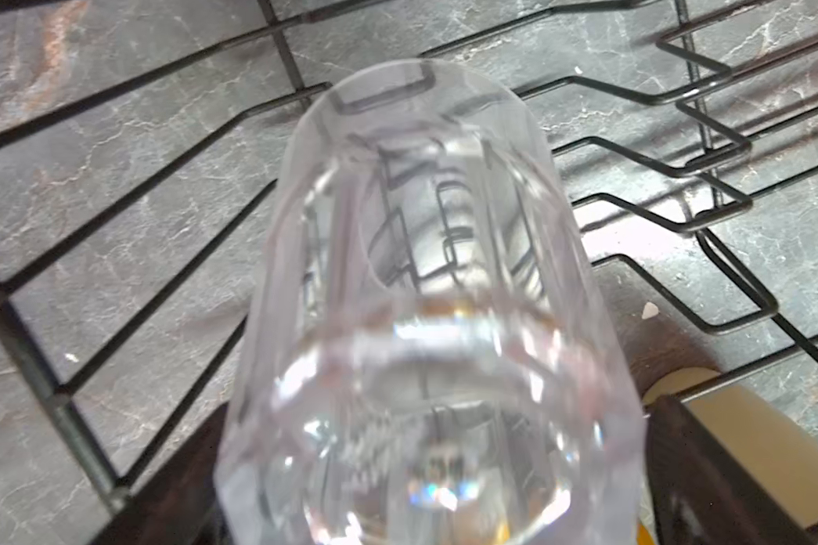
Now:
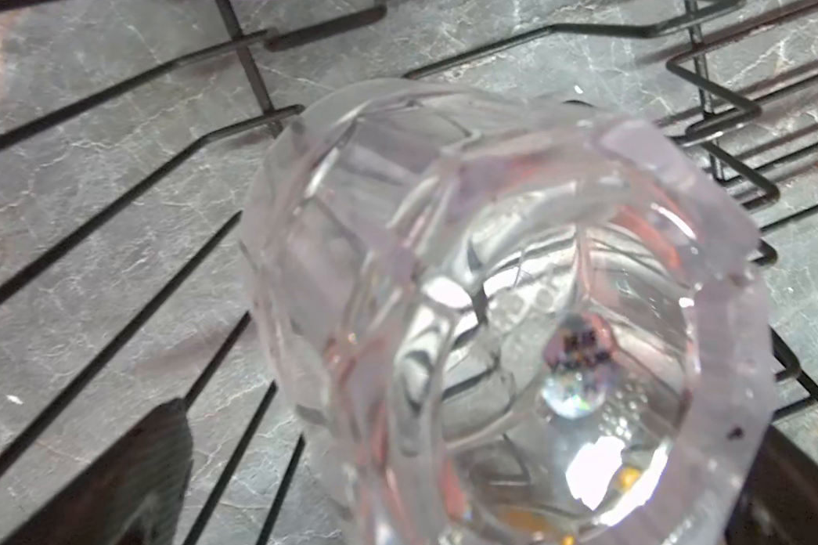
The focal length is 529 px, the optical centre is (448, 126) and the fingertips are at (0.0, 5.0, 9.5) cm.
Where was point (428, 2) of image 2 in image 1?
out of view
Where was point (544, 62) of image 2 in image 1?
[546, 45]
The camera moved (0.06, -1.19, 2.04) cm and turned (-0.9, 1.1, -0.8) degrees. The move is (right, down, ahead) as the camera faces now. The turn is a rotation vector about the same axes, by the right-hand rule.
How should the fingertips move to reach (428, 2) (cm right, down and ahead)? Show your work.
Match in image 1: out of view, so can't triangulate
Depth by eye ≈ 19.2 cm
Right of the camera ≈ -0.7 cm
Down from the camera ≈ -4.2 cm
Offset = (right, down, depth) - fingertips = (-0.7, -4.2, 19.2) - (0.0, 5.0, 9.5) = (-0.7, -9.2, 9.7) cm
Between the fingers? no
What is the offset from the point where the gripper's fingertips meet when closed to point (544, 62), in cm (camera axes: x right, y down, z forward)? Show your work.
Match in image 1: (546, 45)
Lens distortion: small, but non-square pixels can throw off triangulation
Depth by eye ≈ 20.5 cm
Right of the camera ≈ 3.7 cm
Down from the camera ≈ -2.3 cm
Offset = (right, down, depth) - fingertips = (3.7, -2.3, 20.5) - (0.0, 5.0, 9.5) = (3.7, -7.3, 11.0) cm
Between the fingers? no
